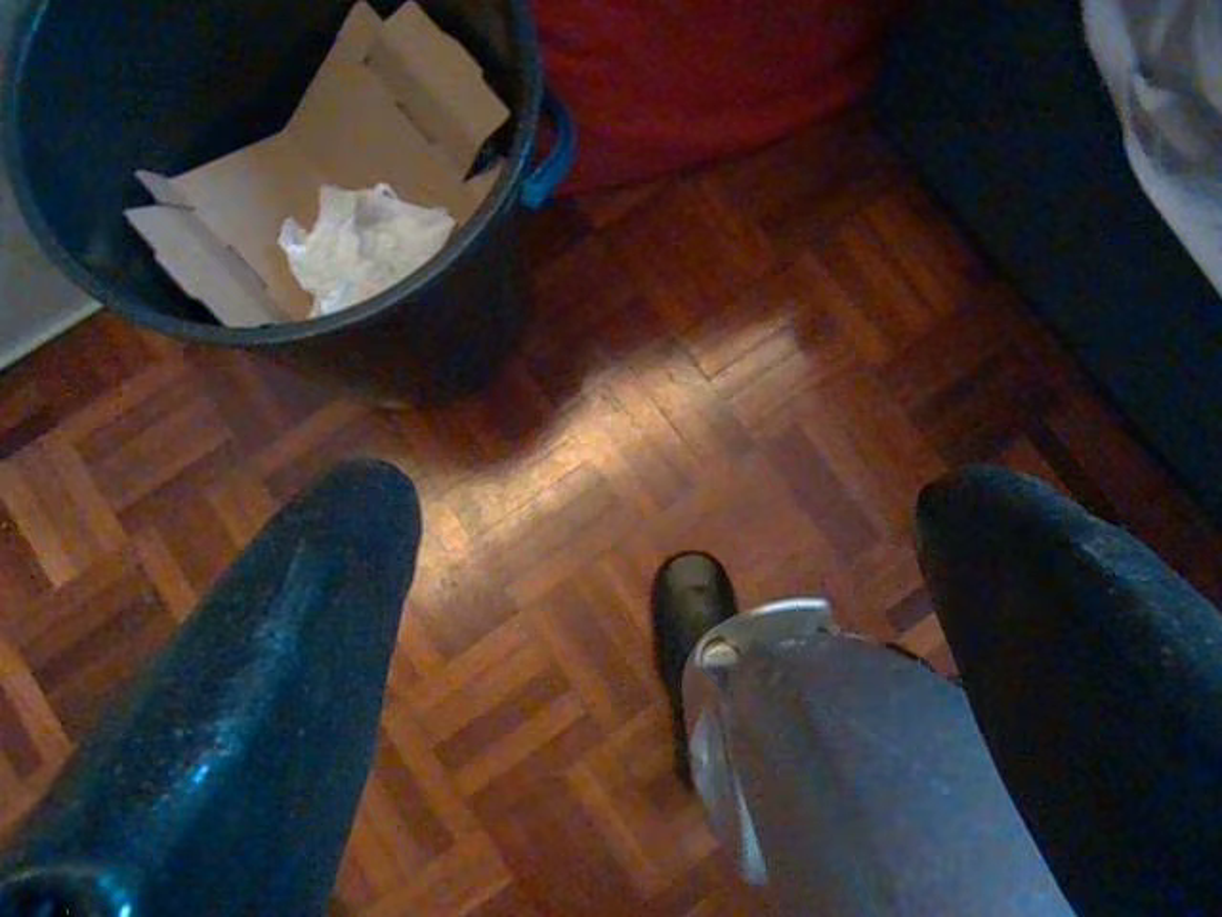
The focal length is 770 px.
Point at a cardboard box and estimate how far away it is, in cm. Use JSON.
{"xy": [401, 109], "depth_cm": 44.4}
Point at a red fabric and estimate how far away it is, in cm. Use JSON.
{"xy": [673, 85], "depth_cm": 52.8}
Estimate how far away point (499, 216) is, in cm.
34.2
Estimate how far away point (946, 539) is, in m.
0.094
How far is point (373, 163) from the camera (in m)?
0.471
